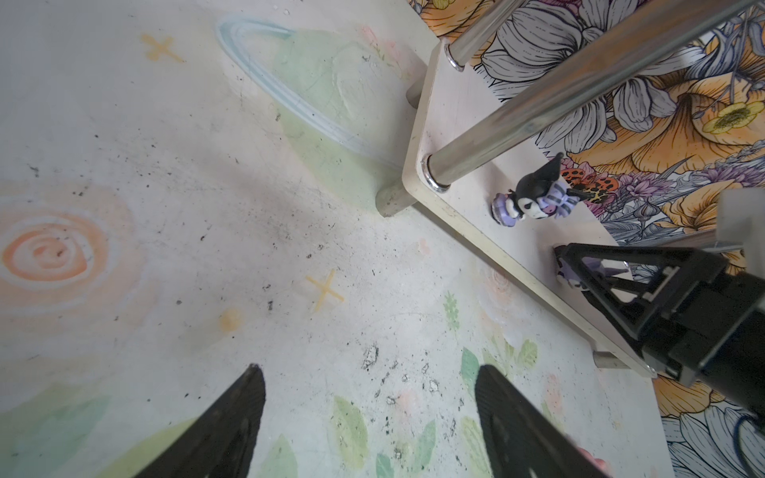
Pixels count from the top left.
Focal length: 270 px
the faint yellow cross located at (322, 286) along-axis distance ahead of gripper: 9.8 cm
the faint yellow cross located at (322, 286) offset from gripper (L/R): 3.5 cm left
